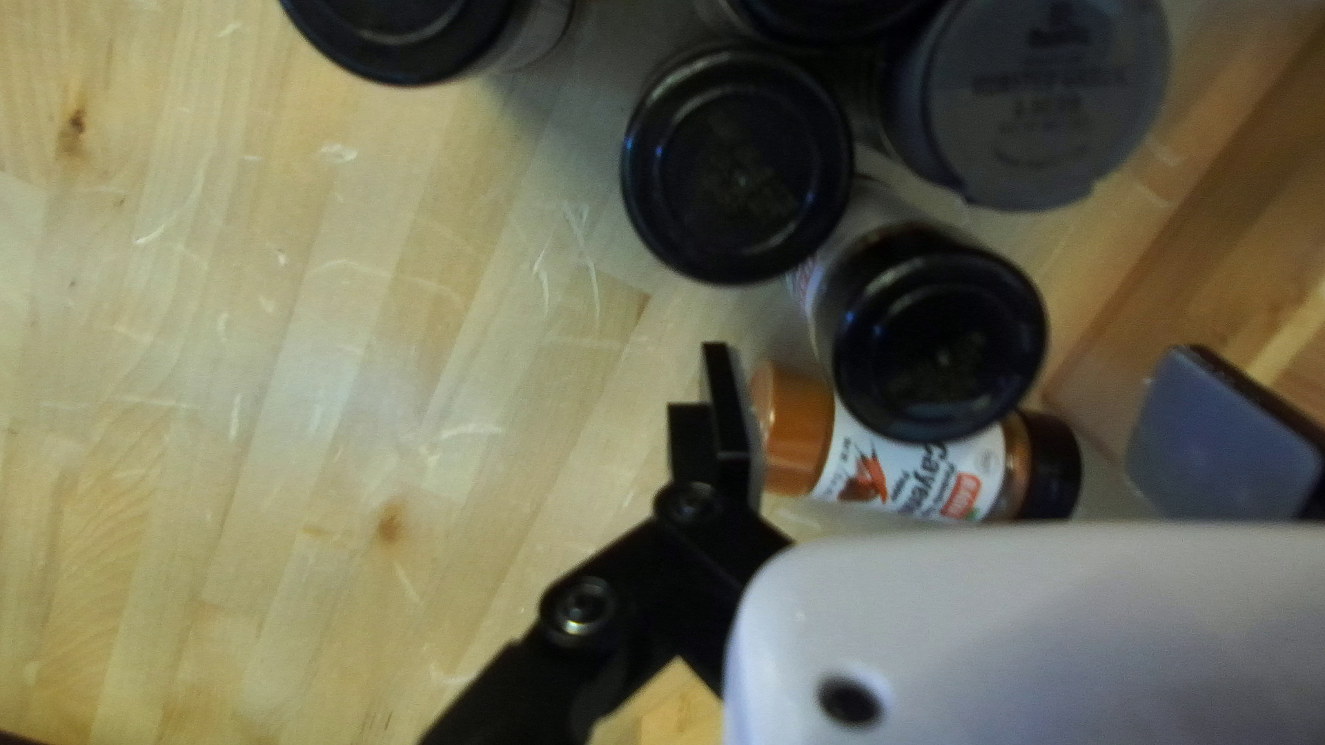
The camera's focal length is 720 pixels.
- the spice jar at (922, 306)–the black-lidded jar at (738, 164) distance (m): 0.05
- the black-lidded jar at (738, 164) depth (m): 0.13
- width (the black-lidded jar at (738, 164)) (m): 0.04
